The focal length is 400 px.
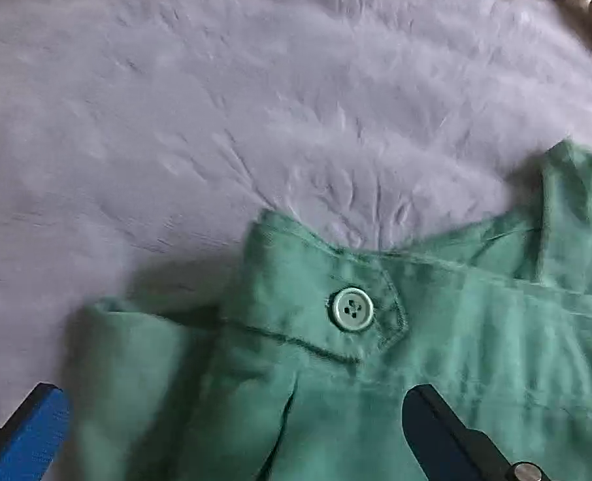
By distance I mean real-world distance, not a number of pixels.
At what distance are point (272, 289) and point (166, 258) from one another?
0.166 ft

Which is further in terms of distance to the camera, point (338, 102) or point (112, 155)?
point (338, 102)

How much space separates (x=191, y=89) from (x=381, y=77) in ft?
0.385

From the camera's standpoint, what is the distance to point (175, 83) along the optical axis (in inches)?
7.86

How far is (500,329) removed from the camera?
0.525 ft

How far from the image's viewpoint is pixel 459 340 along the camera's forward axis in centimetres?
15.4

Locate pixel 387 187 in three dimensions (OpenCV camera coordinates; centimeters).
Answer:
(4.7, -2.7, 20.1)

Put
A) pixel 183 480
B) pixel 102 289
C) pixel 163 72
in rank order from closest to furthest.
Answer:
pixel 183 480
pixel 102 289
pixel 163 72

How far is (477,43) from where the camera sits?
0.288 meters

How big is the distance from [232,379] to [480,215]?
15.7cm

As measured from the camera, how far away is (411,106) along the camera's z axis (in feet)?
0.762

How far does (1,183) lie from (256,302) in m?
0.133

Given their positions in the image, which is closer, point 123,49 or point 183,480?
point 183,480

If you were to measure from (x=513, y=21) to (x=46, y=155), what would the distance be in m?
0.427

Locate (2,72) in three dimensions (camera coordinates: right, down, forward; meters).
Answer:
(-0.166, -0.104, 0.177)

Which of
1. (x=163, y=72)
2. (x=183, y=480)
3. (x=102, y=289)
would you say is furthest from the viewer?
(x=163, y=72)

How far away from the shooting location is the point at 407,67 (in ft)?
0.815

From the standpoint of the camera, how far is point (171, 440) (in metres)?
0.128

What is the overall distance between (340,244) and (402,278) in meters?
0.035

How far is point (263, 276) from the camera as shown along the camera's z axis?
140 millimetres

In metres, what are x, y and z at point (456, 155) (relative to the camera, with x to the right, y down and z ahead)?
(0.096, -0.051, 0.225)

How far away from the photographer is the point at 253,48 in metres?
0.223

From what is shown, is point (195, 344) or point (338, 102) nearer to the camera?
point (195, 344)
